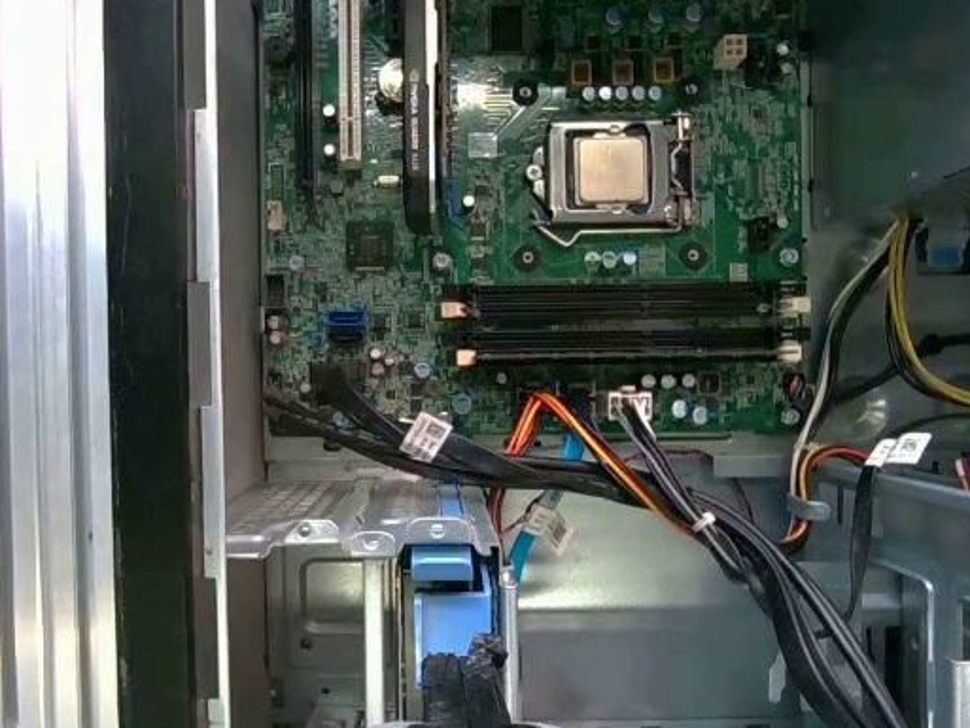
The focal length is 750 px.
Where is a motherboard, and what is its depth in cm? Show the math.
Pixel: (534, 184)
Opposite edges: (265, 183), (802, 183)
Span in the image = 802 − 265 = 537 px
Actual span ≈ 24.3 cm
Distance from the camera = focal length × actual span ÷ span in the image = 750 × 24.3 ÷ 537 = 33.9 cm
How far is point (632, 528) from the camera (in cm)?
35.7
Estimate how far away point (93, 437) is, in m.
0.361
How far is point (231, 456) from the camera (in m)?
0.289
